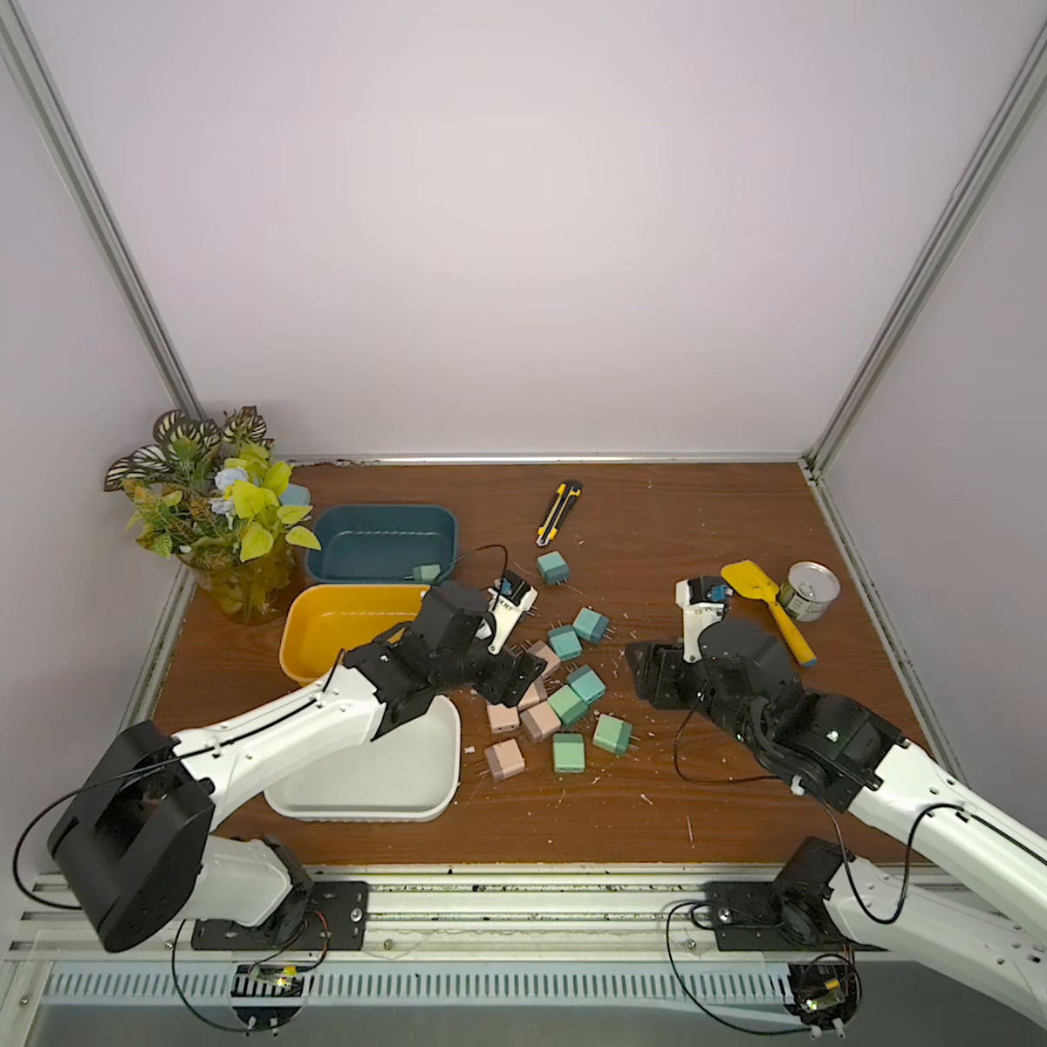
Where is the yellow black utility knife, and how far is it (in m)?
(566, 495), 1.156 m
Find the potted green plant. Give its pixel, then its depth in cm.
(222, 502), 82.6 cm
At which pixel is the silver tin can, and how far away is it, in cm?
(810, 586), 97.5 cm
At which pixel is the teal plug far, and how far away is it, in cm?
(554, 567), 104.1 cm
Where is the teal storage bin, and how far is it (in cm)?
(356, 542), 110.5 cm
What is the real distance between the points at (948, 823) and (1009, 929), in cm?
14.9
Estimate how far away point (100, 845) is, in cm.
44.1
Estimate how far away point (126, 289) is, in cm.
95.2
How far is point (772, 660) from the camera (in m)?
0.544
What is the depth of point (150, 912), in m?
0.427
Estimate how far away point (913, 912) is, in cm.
56.5
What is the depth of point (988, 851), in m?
0.446
